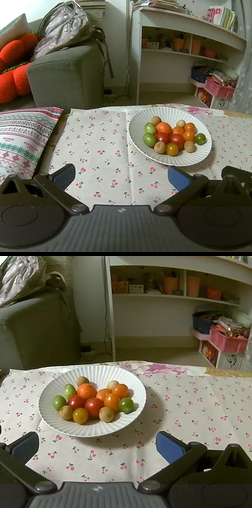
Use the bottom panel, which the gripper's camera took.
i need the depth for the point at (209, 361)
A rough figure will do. 126 cm
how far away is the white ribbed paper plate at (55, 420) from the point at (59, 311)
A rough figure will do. 63 cm
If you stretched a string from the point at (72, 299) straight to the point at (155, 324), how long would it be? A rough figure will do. 65 cm
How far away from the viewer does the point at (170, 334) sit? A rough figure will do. 140 cm
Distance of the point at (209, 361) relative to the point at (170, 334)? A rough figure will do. 37 cm
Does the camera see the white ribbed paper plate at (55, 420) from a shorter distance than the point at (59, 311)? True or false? true
